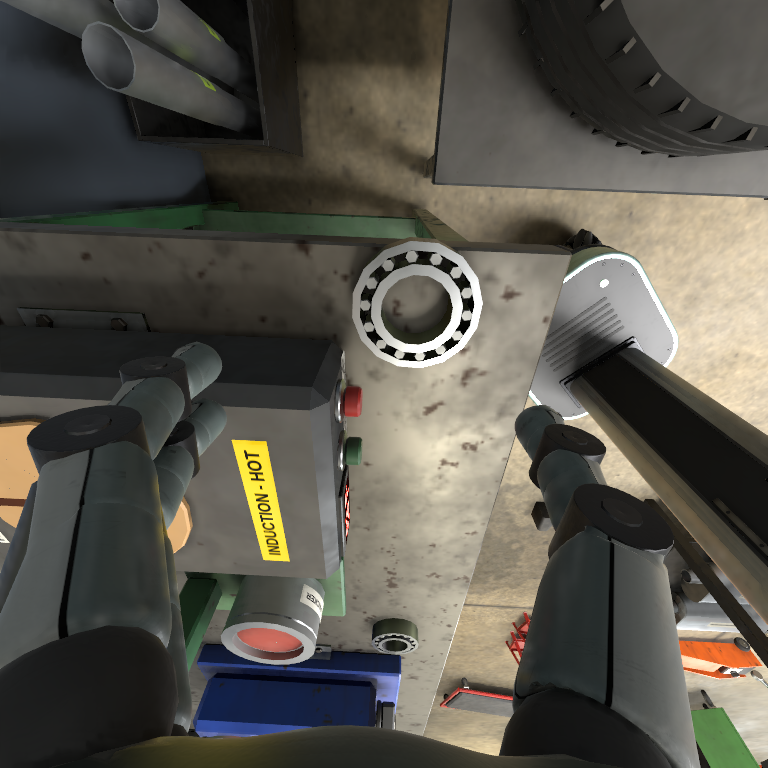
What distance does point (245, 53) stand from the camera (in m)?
0.836

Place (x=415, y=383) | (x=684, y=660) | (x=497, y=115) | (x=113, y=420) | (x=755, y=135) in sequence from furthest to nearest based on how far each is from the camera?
1. (x=684, y=660)
2. (x=497, y=115)
3. (x=755, y=135)
4. (x=415, y=383)
5. (x=113, y=420)

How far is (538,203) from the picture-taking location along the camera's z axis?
99.2cm

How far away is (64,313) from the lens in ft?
0.854

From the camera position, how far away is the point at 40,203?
531 mm

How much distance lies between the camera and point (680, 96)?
0.313 m

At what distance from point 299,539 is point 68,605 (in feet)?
0.803

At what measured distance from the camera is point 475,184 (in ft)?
1.661

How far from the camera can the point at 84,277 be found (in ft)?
0.814

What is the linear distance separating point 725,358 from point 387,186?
4.535 ft

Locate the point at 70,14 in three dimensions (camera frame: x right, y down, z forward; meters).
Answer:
(-0.423, -0.499, 0.443)

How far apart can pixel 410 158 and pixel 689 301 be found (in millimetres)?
1053

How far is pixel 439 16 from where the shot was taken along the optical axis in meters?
0.797

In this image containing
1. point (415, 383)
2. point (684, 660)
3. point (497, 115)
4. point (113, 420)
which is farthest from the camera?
point (684, 660)

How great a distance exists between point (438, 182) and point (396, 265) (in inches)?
14.50

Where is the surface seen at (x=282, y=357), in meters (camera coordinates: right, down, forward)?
(-0.071, -0.018, 0.229)

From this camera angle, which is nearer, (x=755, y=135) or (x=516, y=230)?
(x=755, y=135)

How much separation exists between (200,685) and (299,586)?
1.754 feet

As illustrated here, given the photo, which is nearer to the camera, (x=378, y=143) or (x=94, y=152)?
(x=94, y=152)

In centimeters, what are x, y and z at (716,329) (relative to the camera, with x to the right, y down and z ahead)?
(118.7, -19.5, 117.2)

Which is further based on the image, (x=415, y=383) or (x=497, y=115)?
(x=497, y=115)

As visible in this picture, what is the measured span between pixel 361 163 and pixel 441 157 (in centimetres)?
57.6

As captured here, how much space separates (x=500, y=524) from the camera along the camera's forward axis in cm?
176.3
